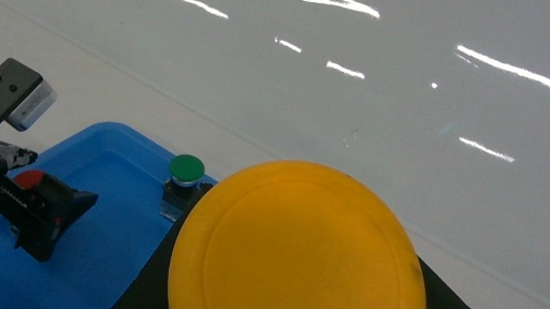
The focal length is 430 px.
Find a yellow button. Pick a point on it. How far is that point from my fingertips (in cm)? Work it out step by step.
Where the fingertips would meet: pixel (272, 202), depth ≈ 10.1 cm
Yellow button: pixel (293, 261), depth ≈ 6.6 cm
Forward = object depth − fingertip depth = 6.6 − 10.1 = -3.5 cm
Right of the fingertips ≈ 0.0 cm
Down from the fingertips ≈ 0.1 cm
Distance = √(forward² + right² + down²) = √((-3.5)² + 0.0² + 0.1²) = 3.5 cm
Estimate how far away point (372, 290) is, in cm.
6.3
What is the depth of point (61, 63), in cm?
70.0
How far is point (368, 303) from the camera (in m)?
0.062
